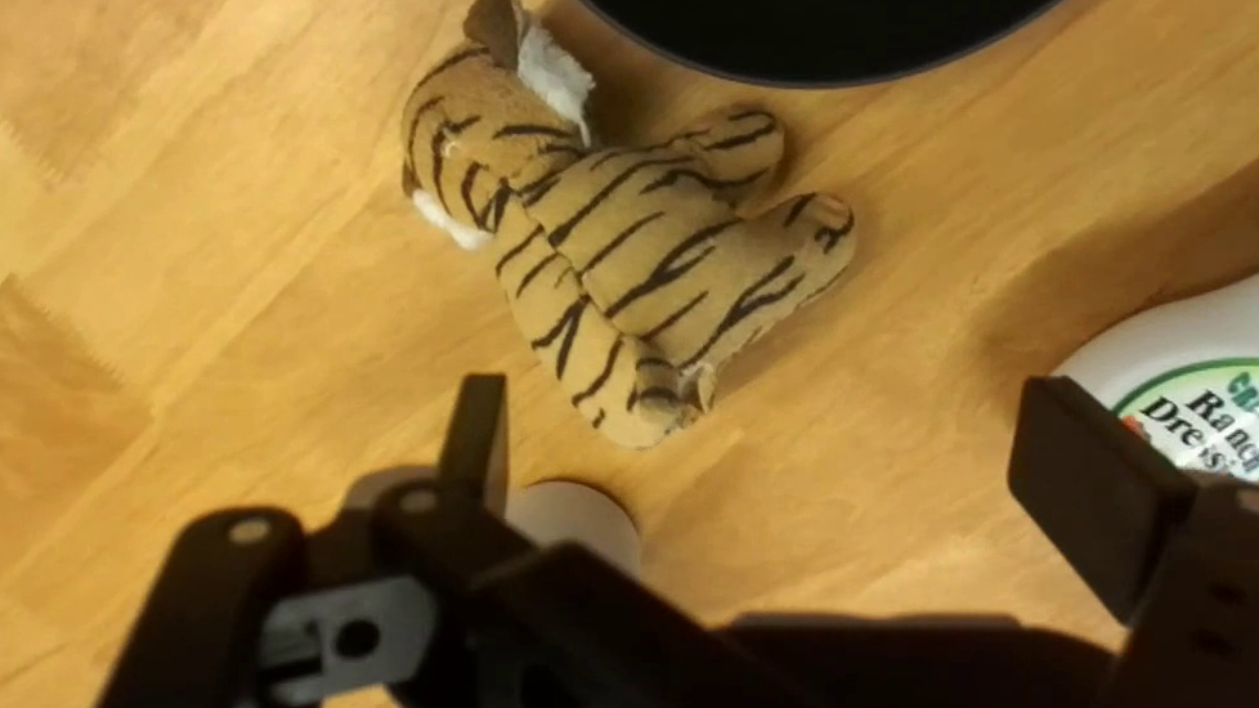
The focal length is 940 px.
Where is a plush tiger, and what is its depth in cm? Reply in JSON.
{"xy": [643, 238], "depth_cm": 23.9}
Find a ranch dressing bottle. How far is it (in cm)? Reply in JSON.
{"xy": [1235, 380], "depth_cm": 26.8}
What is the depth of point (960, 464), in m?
0.334
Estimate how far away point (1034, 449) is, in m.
0.154
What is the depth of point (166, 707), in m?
0.082
